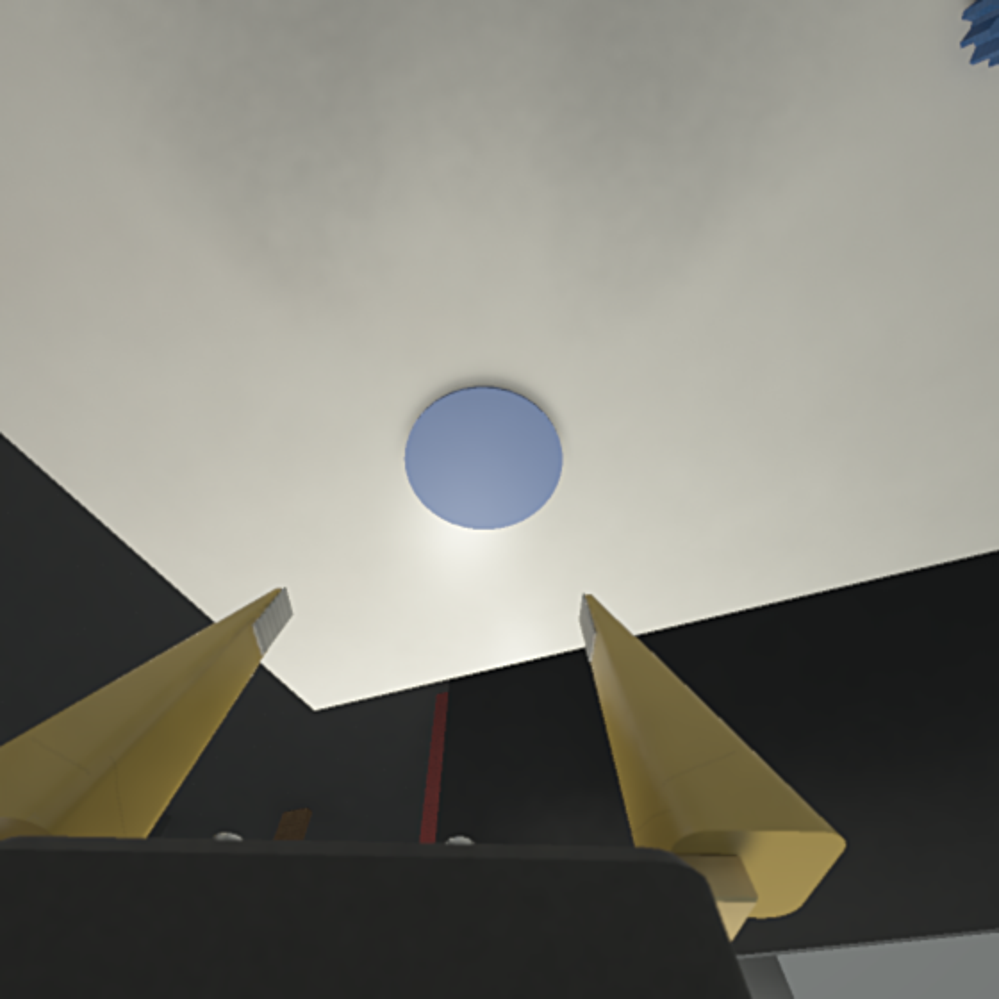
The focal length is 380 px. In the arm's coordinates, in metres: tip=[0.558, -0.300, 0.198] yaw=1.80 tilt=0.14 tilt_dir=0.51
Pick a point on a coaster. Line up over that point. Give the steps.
Coaster: pixel (484, 457)
Where the gripper would land: (456, 465)
Error right in the image ≈ 0.017 m
Error up in the image ≈ 0.005 m
Image right, in the arm's axes = (cos(yaw), sin(yaw)) = (cos(1.80), sin(1.80)) = (-0.227, 0.974)
Image up, in the arm's axes = (-sin(yaw), cos(yaw)) = (-0.974, -0.227)
Move = error right × image right + error up × image up = 0.017 × (-0.227, 0.974) + 0.005 × (-0.974, -0.227) = (-0.009, 0.015) m
Target = tip + move = (0.558, -0.300) + (-0.009, 0.015) = (0.549, -0.285) m
Distance to move = √((-0.009)² + 0.015²) = 0.017 m
Lined up already (within 0.02 m)? 0.017 < 0.02, so yes
